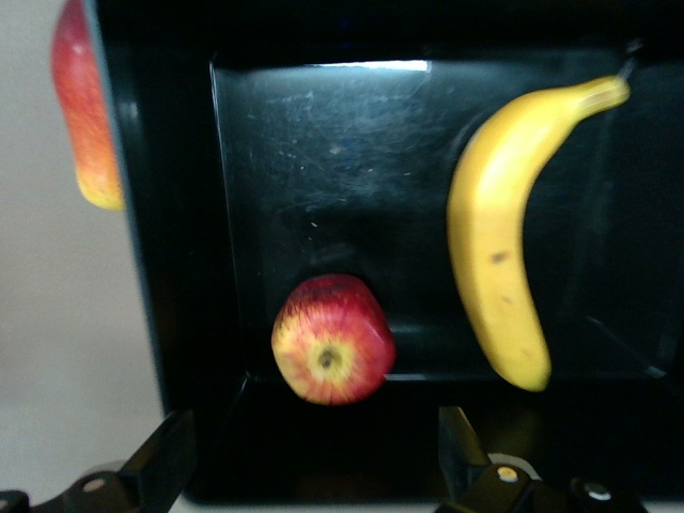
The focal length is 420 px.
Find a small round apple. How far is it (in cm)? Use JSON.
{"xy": [331, 341], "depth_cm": 21.9}
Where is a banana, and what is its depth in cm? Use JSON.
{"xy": [502, 160], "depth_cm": 21.8}
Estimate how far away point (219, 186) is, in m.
0.251
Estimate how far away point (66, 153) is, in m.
0.255
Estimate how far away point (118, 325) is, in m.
0.290
